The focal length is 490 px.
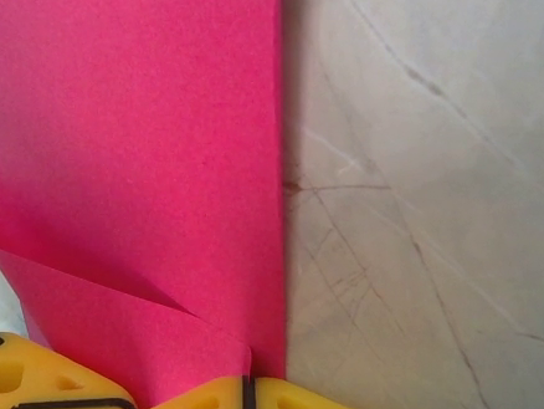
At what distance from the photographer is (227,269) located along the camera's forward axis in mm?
83

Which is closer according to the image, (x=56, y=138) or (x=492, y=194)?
(x=492, y=194)

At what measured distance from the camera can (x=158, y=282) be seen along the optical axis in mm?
95

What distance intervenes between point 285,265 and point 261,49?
0.109ft

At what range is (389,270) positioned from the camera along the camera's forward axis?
68mm

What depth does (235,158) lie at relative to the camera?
73 millimetres

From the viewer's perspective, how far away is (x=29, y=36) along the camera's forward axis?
3.62 inches

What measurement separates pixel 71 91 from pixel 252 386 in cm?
6.3

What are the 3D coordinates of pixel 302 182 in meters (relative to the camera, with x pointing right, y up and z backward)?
(0.004, 0.003, -0.071)

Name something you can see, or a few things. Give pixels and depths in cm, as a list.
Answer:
- table (472,169): 5.7 cm

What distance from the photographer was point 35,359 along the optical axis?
10.4 centimetres

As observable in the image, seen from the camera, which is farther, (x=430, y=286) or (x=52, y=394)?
(x=52, y=394)

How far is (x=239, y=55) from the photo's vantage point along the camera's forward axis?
6.7cm

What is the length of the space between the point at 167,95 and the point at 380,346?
50 millimetres

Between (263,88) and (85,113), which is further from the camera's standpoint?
(85,113)

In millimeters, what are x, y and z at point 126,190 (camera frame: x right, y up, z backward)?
(-28, 3, -91)

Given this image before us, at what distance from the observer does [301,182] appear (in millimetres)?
71

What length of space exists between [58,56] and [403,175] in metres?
0.066
